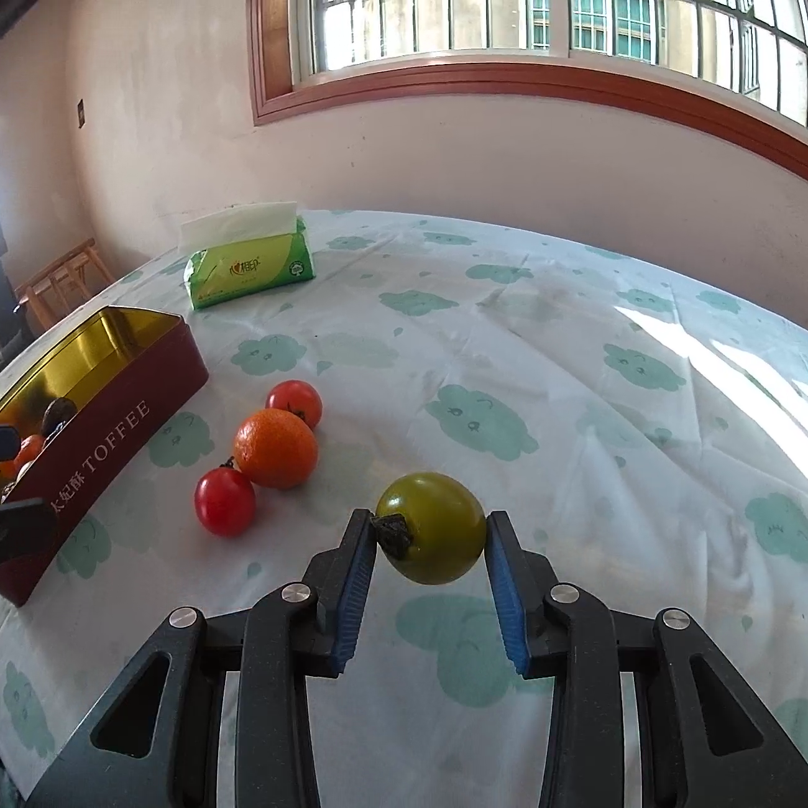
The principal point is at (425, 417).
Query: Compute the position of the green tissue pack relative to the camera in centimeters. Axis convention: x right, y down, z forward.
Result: (-19.7, -14.8, 31.7)
